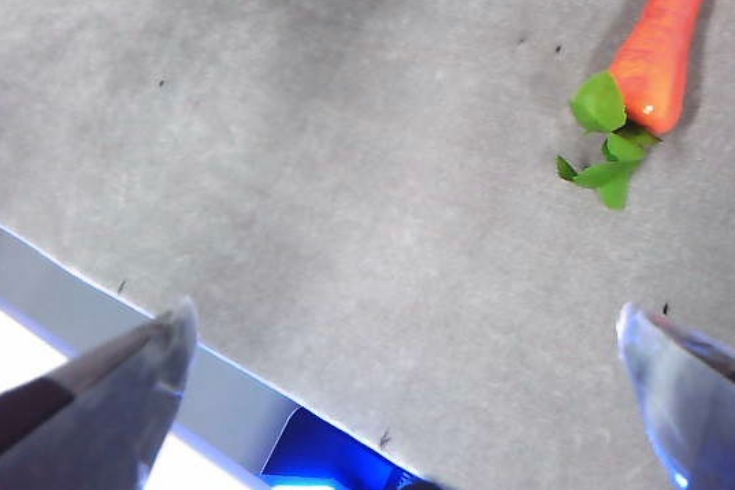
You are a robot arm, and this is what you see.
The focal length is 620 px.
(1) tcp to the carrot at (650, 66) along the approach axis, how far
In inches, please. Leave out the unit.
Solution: 8.1
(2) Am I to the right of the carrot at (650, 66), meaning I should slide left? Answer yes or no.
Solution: No
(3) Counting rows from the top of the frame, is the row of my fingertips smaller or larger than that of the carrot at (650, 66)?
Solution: Larger
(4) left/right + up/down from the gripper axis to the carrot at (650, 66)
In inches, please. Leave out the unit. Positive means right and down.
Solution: (4.8, -0.9)
